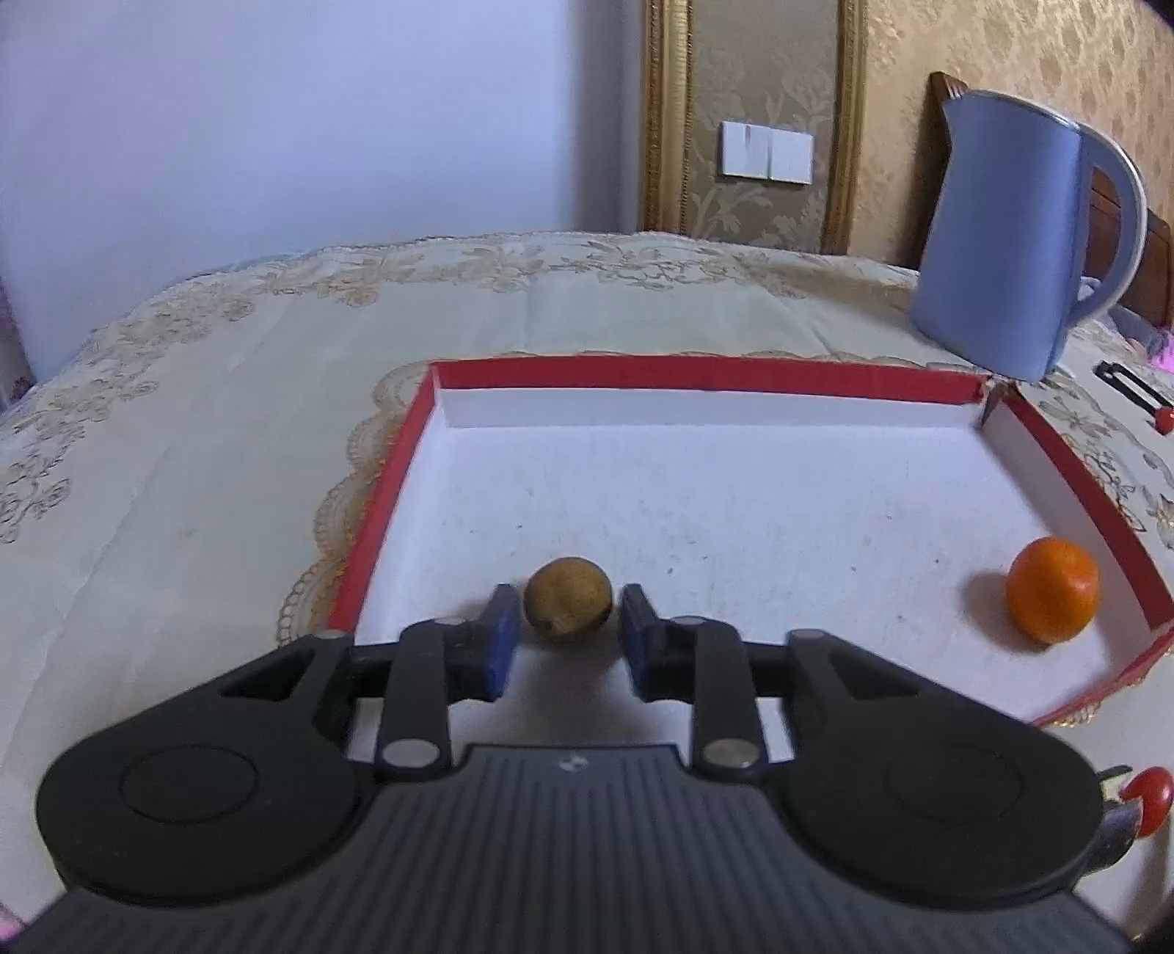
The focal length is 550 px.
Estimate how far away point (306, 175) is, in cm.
68.2
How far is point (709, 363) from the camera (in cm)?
24.2
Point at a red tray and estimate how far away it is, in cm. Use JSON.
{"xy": [382, 507], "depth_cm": 17.0}
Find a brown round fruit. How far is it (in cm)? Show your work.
Position in the image: (567, 600)
Edge pixels: (549, 563), (585, 635)
Span in the image = sqrt((585 - 549)**2 + (635 - 563)**2) = 80 px
Physical span ~ 2.3 cm
Depth = focal length * physical span / span in the image = 550 * 2.3 / 80 = 15.8 cm
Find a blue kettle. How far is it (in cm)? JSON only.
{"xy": [1013, 243], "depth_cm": 28.6}
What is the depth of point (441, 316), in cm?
37.2
